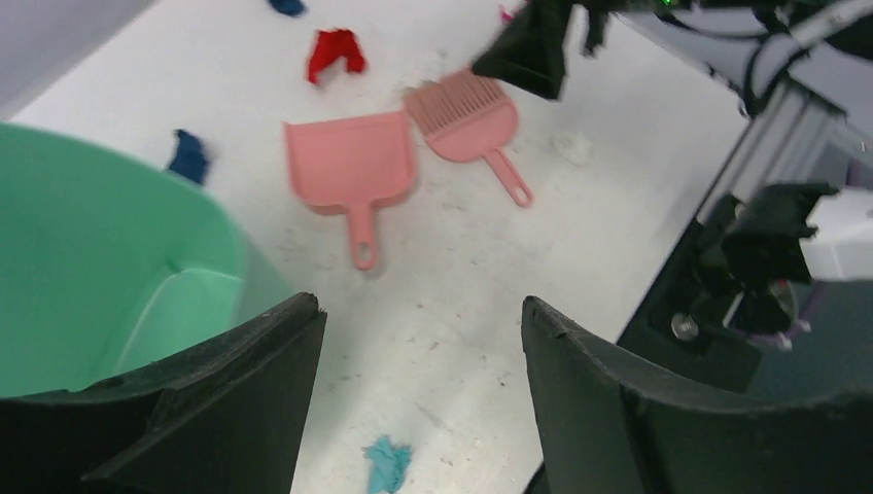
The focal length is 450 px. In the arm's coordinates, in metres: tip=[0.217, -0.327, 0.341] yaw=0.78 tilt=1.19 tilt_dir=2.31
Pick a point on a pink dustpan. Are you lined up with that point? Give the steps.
Pink dustpan: at (350, 153)
Where the gripper would land if lowered vertically: (406, 361)
Offset right in the image: about -0.071 m
Offset up in the image: about 0.236 m
Image right, in the arm's axes = (cos(yaw), sin(yaw)) = (cos(0.78), sin(0.78)) = (0.711, 0.703)
Image up, in the arm's axes = (-sin(yaw), cos(yaw)) = (-0.703, 0.711)
Move = offset right * image right + offset up * image up = -0.071 * (0.711, 0.703) + 0.236 * (-0.703, 0.711) = (-0.216, 0.118) m
Target = tip + move = (0.217, -0.327) + (-0.216, 0.118) = (0.001, -0.209) m
Length of the move = sqrt((-0.216)^2 + 0.118^2) = 0.246 m
Lined up (within 0.02 m)? 0.246 >= 0.02, so no
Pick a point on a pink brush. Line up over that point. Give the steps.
Pink brush: at (462, 110)
Where the gripper would land if lowered vertically: (406, 361)
Offset right in the image: about 0.061 m
Offset up in the image: about 0.298 m
Image right, in the arm's axes = (cos(yaw), sin(yaw)) = (cos(0.78), sin(0.78)) = (0.711, 0.703)
Image up, in the arm's axes = (-sin(yaw), cos(yaw)) = (-0.703, 0.711)
Move = offset right * image right + offset up * image up = 0.061 * (0.711, 0.703) + 0.298 * (-0.703, 0.711) = (-0.166, 0.255) m
Target = tip + move = (0.217, -0.327) + (-0.166, 0.255) = (0.051, -0.072) m
Length of the move = sqrt((-0.166)^2 + 0.255^2) = 0.304 m
Lined up before moving (within 0.02 m)? 0.304 >= 0.02, so no
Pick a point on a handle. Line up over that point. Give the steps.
Handle: at (498, 162)
Where the gripper would land if lowered vertically: (406, 361)
Offset right in the image: about 0.104 m
Offset up in the image: about 0.232 m
Image right, in the arm's axes = (cos(yaw), sin(yaw)) = (cos(0.78), sin(0.78)) = (0.711, 0.703)
Image up, in the arm's axes = (-sin(yaw), cos(yaw)) = (-0.703, 0.711)
Move = offset right * image right + offset up * image up = 0.104 * (0.711, 0.703) + 0.232 * (-0.703, 0.711) = (-0.089, 0.238) m
Target = tip + move = (0.217, -0.327) + (-0.089, 0.238) = (0.128, -0.089) m
Length of the move = sqrt((-0.089)^2 + 0.238^2) = 0.254 m
Lined up before moving (within 0.02 m)? 0.254 >= 0.02, so no
